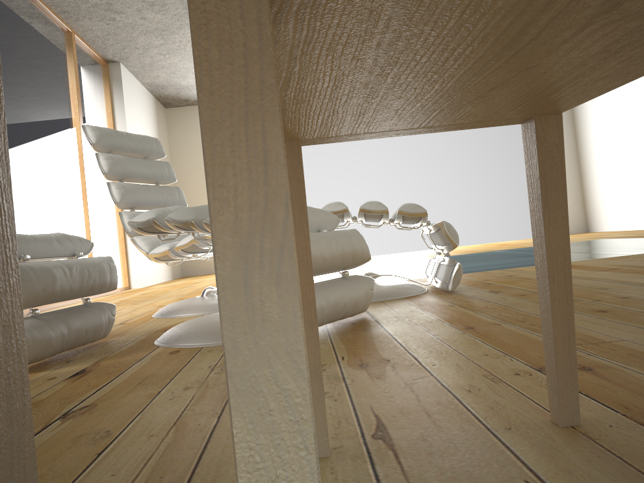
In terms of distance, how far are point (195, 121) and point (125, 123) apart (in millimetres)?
2187

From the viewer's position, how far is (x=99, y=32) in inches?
210

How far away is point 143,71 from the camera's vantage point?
258 inches

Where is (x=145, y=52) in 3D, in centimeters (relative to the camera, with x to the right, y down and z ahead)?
(-184, -198, 596)

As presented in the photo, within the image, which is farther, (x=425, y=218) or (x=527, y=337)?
(x=425, y=218)

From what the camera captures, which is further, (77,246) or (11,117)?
(11,117)

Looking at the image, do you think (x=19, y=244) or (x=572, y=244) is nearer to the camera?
(x=19, y=244)

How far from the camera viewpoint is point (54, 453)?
0.85 metres

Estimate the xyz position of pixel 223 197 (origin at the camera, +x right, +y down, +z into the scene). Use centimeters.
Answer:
(-5, -2, 28)

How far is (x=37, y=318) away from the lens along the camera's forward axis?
166cm

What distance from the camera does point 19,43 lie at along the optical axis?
13.6ft

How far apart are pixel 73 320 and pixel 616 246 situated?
157 inches

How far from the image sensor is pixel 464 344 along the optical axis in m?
1.31

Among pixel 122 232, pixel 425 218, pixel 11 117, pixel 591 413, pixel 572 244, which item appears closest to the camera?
pixel 591 413

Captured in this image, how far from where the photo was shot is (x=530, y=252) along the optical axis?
4794mm

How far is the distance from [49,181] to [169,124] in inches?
159

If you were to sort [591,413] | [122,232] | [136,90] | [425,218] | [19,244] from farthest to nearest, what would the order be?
[136,90]
[122,232]
[425,218]
[19,244]
[591,413]

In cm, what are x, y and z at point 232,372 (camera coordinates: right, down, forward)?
(-4, 6, 28)

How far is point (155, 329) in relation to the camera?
2.26 m

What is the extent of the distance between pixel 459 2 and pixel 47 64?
16.5 feet

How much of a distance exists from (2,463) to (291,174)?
41cm

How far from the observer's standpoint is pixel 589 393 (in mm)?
861

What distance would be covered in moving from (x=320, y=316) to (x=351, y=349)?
0.28 m
